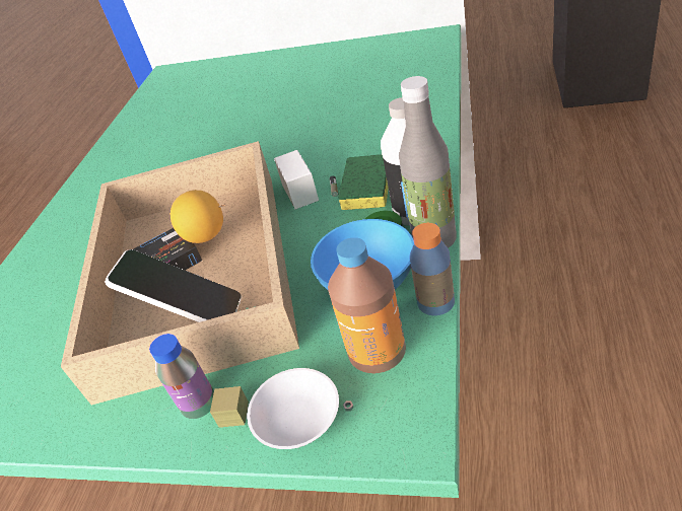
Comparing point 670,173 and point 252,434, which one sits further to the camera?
point 670,173

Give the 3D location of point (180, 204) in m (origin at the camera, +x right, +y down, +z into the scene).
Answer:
(-0.224, -0.071, 0.852)

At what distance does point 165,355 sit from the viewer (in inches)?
24.76

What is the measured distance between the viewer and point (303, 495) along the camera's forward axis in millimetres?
1355

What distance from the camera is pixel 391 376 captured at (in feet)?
2.237

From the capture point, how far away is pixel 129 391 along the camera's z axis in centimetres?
73.4

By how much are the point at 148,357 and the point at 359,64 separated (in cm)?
81.9

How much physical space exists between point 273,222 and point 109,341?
0.269 m

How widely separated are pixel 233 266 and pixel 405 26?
2.512 ft

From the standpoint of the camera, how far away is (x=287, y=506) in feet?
4.407

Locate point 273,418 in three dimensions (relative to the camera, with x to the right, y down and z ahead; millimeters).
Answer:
(-73, 177, 667)

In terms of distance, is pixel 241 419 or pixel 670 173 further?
pixel 670 173

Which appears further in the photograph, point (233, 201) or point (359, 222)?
point (233, 201)

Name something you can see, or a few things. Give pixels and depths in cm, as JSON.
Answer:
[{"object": "phone", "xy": [172, 287], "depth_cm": 76.2}, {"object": "sponge", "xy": [363, 183], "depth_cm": 92.0}, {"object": "bowl", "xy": [292, 409], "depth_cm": 67.1}, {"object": "bottle", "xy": [366, 309], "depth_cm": 62.0}]

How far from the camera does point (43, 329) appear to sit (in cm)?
85.9

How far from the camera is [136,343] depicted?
0.692 metres

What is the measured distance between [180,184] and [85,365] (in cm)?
38.1

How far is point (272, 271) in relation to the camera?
0.738m
